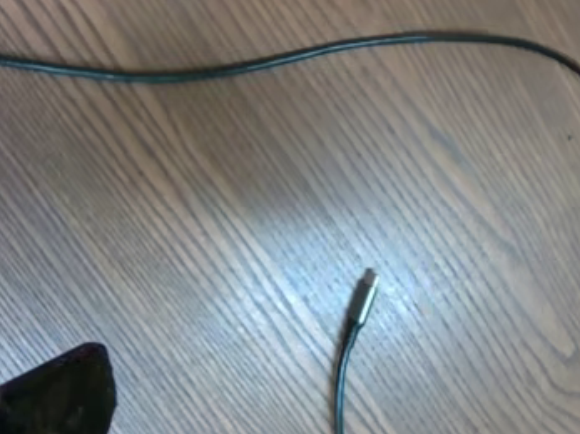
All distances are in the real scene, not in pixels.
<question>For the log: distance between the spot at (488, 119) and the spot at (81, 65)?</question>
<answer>My estimate is 22.3 cm.</answer>
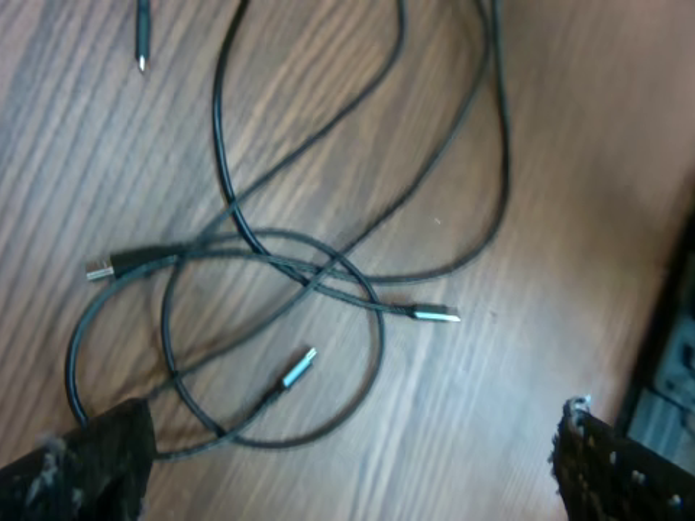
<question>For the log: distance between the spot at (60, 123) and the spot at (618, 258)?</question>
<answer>My estimate is 41.1 cm.</answer>
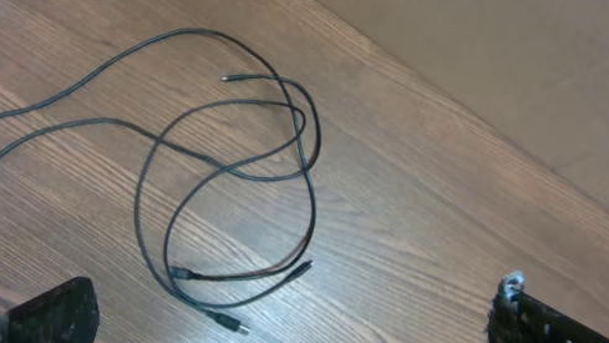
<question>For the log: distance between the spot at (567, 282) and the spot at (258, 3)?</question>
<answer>My estimate is 63.7 cm.</answer>
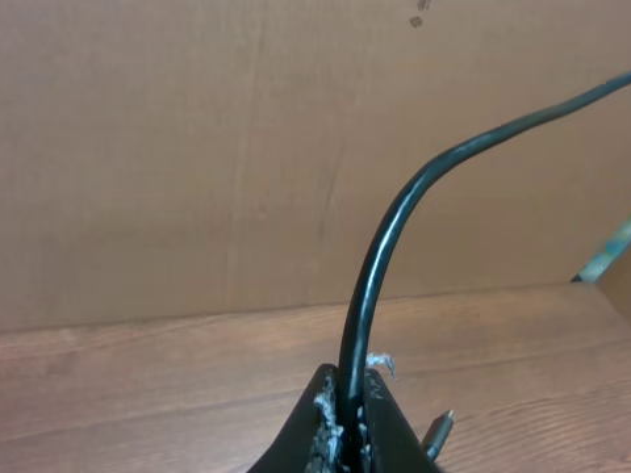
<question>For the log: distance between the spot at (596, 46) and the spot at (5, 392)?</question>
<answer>My estimate is 95.3 cm.</answer>
